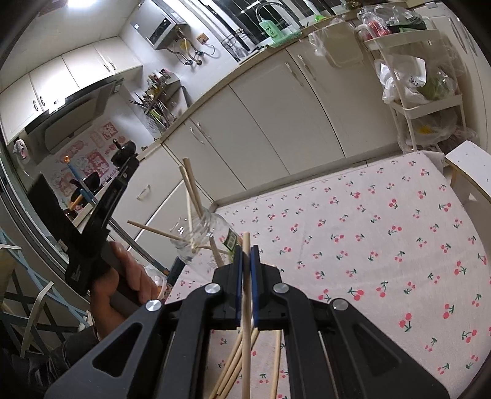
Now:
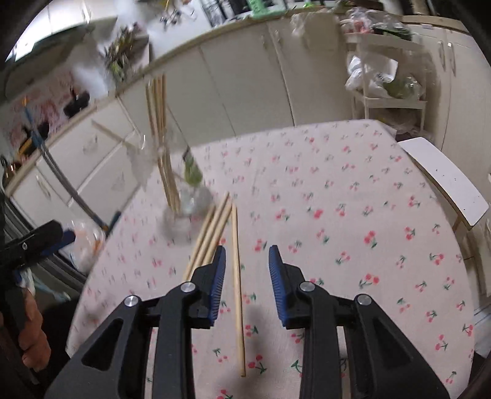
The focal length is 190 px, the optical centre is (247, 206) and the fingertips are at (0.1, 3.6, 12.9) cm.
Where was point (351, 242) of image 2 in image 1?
[387, 326]
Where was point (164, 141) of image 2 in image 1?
[206, 227]
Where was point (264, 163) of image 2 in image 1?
[310, 229]
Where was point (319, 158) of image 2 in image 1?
[365, 220]
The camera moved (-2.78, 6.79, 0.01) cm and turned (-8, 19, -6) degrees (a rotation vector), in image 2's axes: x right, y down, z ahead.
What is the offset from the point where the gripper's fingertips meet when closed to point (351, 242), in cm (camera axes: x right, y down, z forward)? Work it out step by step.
Match in image 1: (387, 326)
Lens distortion: too large to triangulate
Depth: about 15.9 cm
Right of the camera: about 10.0 cm
Down from the camera: about 3.4 cm
Offset = (right, down, depth) - fingertips = (10.0, 3.4, 15.9) - (0.1, 3.6, 12.9) = (9.9, -0.2, 3.0) cm
Would closing now pinch that exact spot? no
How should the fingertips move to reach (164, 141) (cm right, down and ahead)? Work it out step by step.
Match in image 1: (206, 227)
Lens distortion: too large to triangulate
Depth: about 20.0 cm
Right of the camera: about -9.9 cm
Down from the camera: about -7.6 cm
Offset = (right, down, depth) - fingertips = (-9.9, -7.6, 20.0) - (0.1, 3.6, 12.9) = (-10.0, -11.2, 7.1) cm
Would closing now pinch that exact spot? no
